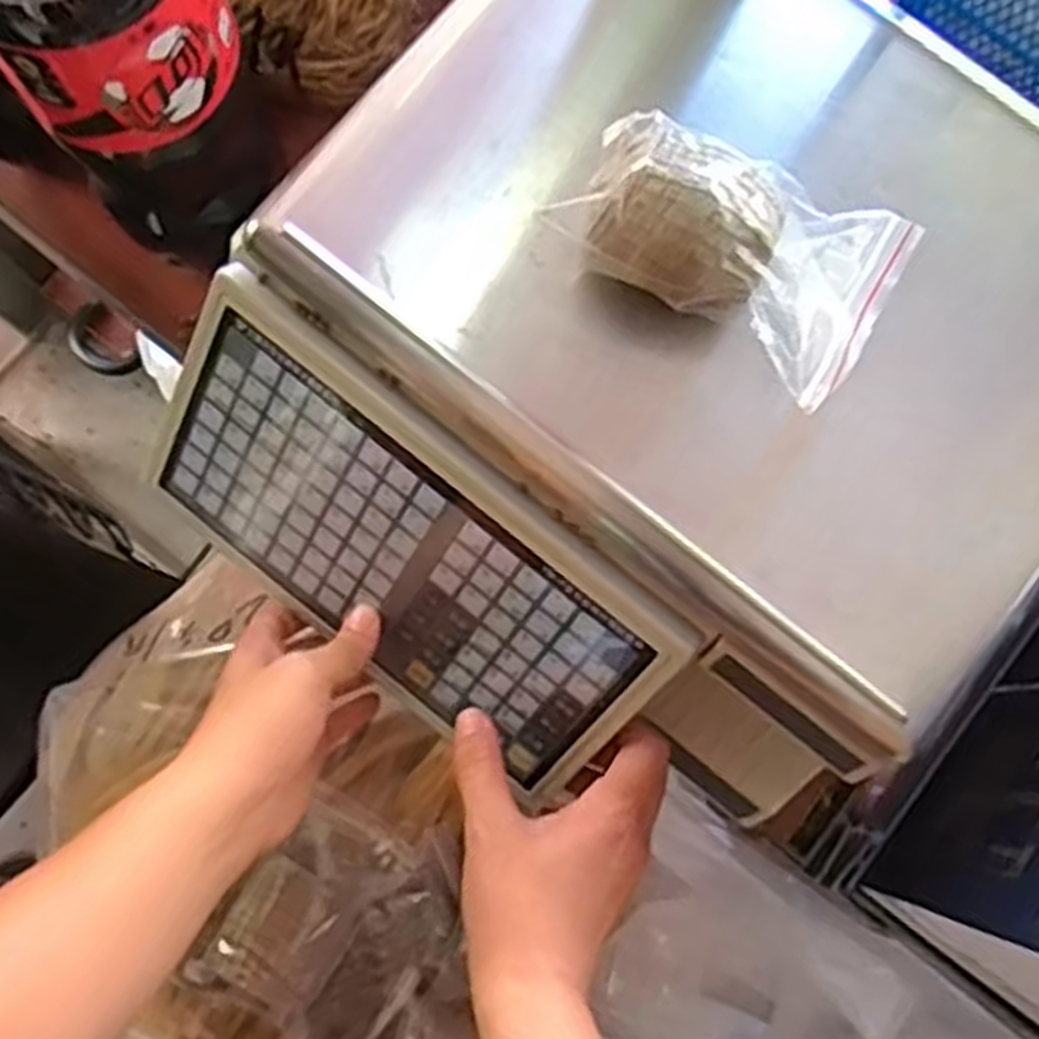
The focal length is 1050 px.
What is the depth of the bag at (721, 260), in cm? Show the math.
Endpoints: (599, 148), (874, 329)
Real span ≈ 13.5 cm
Span in the image = sqrt((874 - 599)^2 + (329 - 148)^2) = 329 px
Depth = focal length * real span / span in the image = 1050 * 13.5 / 329 = 43.1 cm
